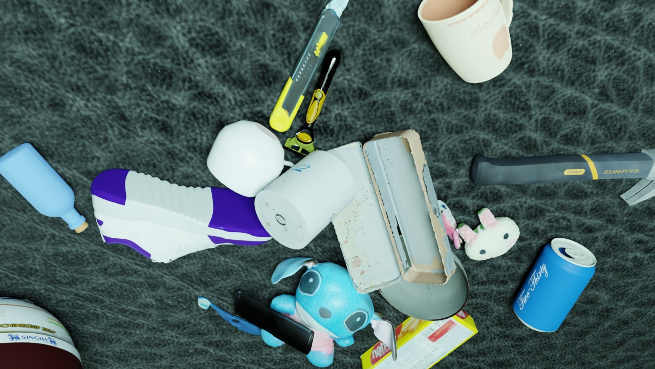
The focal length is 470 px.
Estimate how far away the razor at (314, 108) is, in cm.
59.4
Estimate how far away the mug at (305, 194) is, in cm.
59.2
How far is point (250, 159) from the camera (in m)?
0.558
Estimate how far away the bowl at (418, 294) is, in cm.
71.7
